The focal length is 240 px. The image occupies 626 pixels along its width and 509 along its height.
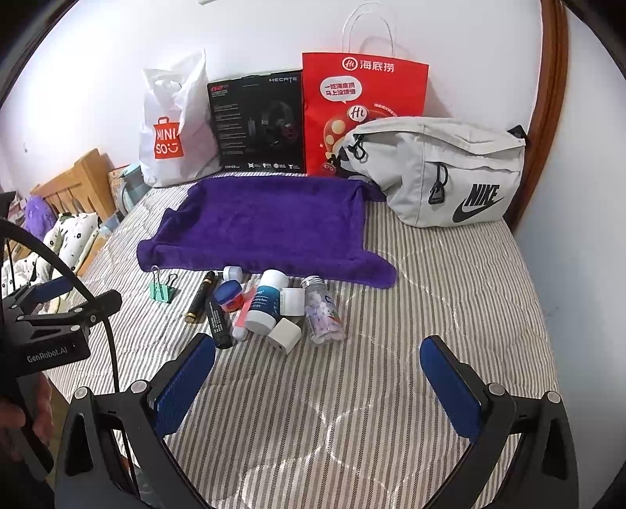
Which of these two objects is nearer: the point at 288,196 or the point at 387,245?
the point at 387,245

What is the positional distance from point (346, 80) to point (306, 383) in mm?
463

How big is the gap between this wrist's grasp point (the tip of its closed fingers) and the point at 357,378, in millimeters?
144

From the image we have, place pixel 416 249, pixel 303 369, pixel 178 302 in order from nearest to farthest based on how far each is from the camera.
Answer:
pixel 303 369 → pixel 178 302 → pixel 416 249

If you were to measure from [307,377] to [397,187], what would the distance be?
1.062 ft

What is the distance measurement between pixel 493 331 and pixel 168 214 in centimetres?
55.7

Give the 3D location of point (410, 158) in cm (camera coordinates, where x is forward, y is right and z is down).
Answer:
(31.3, 13.7, -15.9)

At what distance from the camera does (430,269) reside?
335mm

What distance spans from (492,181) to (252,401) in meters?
0.495

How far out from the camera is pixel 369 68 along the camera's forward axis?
0.307m

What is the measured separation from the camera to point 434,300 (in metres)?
0.299

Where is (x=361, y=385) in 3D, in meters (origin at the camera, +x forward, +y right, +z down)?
(0.233, 0.047, 0.127)

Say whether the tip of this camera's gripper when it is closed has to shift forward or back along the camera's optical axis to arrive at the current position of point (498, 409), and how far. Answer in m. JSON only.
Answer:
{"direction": "back", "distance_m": 0.078}

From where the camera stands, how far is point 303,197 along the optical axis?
44.3cm

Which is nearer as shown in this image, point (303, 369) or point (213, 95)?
point (303, 369)

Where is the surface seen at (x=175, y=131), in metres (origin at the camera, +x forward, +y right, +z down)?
(0.391, -0.305, -0.290)

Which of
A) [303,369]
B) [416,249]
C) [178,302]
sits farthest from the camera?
[416,249]

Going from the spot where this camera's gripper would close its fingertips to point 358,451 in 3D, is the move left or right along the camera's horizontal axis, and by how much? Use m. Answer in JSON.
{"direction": "right", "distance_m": 0.039}

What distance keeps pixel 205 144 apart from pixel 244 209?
8.67 inches

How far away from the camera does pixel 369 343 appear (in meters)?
0.266

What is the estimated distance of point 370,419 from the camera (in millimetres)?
207

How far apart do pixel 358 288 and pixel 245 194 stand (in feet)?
0.981

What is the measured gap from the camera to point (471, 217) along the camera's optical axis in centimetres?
36.8

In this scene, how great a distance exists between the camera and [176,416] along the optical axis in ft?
0.213

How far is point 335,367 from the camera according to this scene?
24.7cm

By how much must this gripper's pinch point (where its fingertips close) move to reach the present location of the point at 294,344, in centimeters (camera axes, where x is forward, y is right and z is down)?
(12.6, -2.8, 5.0)
